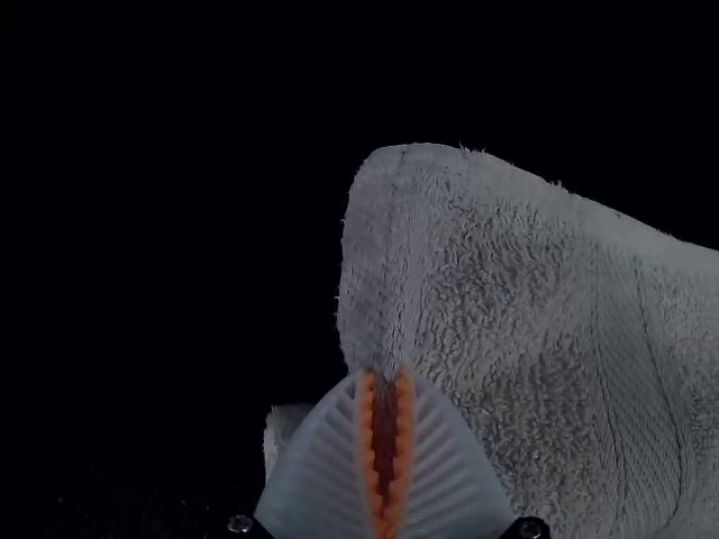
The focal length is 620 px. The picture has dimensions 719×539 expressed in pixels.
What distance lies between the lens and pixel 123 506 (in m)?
0.175

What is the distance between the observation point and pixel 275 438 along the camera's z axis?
185 millimetres

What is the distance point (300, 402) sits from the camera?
191 millimetres

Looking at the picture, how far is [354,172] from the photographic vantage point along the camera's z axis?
0.215m

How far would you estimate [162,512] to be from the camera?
0.580 feet
